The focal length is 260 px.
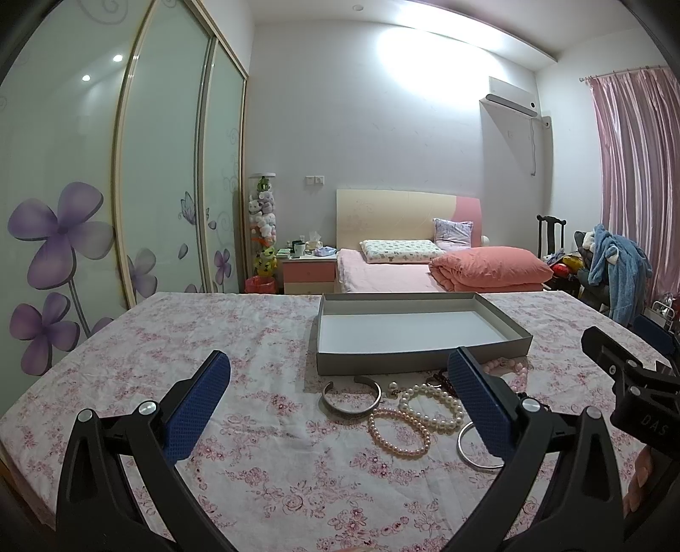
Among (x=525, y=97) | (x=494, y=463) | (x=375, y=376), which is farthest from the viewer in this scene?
(x=525, y=97)

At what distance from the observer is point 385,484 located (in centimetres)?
16.4

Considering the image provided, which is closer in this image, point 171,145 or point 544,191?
point 171,145

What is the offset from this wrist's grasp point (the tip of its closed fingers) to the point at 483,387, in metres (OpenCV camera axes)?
(0.050, 0.004, -0.056)

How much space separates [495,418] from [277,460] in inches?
7.88

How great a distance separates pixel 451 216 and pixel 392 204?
0.62m

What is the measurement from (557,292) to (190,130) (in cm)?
192.2

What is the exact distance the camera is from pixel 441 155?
227.2 centimetres

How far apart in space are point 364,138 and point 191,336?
92.05 inches

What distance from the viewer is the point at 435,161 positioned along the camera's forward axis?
2.29 meters

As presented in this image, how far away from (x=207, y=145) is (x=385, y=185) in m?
1.59

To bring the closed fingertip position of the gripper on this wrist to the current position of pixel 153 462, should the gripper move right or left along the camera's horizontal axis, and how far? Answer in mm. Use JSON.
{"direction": "left", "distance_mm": 46}

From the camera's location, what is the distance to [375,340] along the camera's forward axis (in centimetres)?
40.0

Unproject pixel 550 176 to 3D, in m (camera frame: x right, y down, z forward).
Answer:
(2.603, -1.231, 2.277)

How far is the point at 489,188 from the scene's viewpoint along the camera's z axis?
2.38m

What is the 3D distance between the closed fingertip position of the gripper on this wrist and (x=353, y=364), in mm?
191

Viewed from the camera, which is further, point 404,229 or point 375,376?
point 404,229

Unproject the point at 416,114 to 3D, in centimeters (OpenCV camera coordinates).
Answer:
(76.2, -158.8, 215.1)

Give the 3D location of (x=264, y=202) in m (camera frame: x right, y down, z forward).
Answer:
(-0.639, -0.624, 2.114)

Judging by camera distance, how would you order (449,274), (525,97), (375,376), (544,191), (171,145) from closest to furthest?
(375,376), (171,145), (449,274), (525,97), (544,191)

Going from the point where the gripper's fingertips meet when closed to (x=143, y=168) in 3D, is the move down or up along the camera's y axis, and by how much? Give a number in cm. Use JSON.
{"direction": "up", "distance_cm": 51.6}

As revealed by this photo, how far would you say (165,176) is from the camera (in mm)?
1048

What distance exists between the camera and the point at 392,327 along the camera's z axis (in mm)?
437

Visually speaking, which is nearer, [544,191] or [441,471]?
[441,471]

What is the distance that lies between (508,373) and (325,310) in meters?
0.34

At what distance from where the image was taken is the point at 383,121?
2.16m

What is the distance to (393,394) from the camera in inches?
10.94
